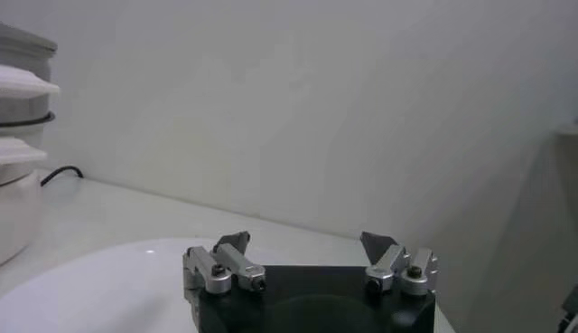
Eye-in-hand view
In three-dimensional space, how far apart are the surface at [51, 290] and the plate at [108, 281]? Report lengths in millimetres. Reply in plain English. About 45 mm.
Less than 600 mm between the lens and the surface at [51, 290]? Yes.
How far does the plate at [108, 281] lie from the point of view of this shot? Report lengths in millimetres. Reply in plain English. About 287 mm.
